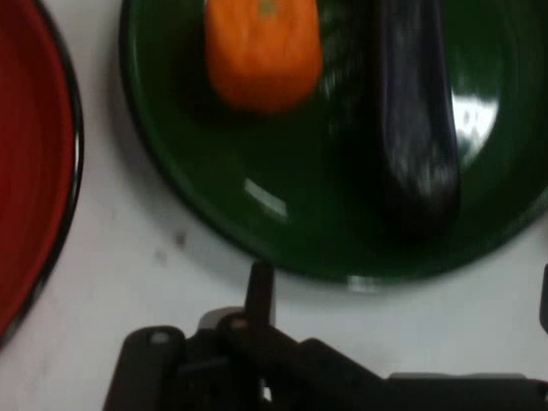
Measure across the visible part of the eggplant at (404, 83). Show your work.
True span ≈ 3.2 cm
Endpoints: (377, 86), (448, 80)
Span in the image = sqrt((448 - 377)^2 + (86 - 80)^2) = 71 px
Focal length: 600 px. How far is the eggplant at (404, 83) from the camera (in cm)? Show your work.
Distance from the camera = focal length * true span / span in the image = 600 * 3.2 / 71 = 27.0 cm
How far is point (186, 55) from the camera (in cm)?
29.1
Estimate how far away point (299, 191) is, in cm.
28.6
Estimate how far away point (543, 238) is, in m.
0.290
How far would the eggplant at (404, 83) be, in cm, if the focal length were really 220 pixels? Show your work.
Distance from the camera = focal length * true span / span in the image = 220 * 3.2 / 71 = 9.9 cm
